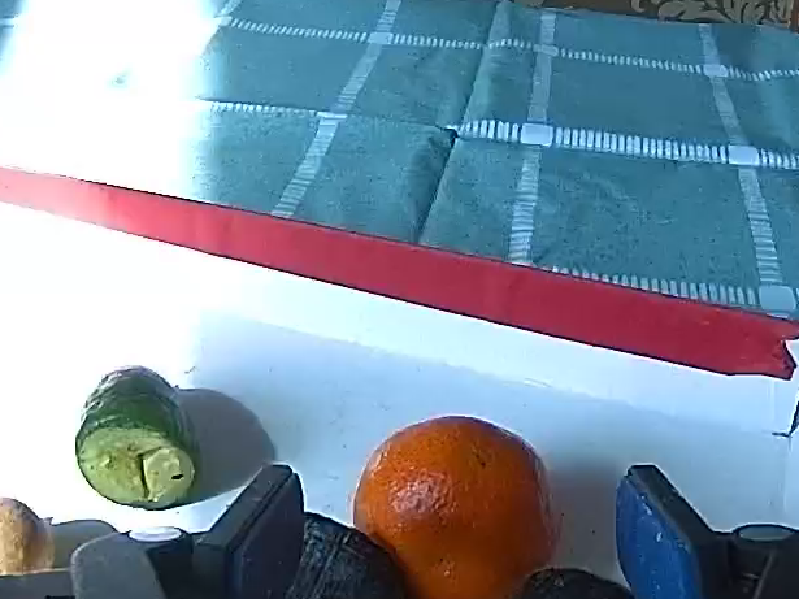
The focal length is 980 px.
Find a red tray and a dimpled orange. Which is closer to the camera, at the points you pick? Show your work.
Red tray: pixel (342, 248), depth ≈ 27.9 cm
Dimpled orange: pixel (459, 515), depth ≈ 19.3 cm
Depths: 19.3 < 27.9
Closer to the camera: dimpled orange
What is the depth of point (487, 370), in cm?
27.5
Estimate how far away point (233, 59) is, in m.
0.477
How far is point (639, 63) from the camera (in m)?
0.495
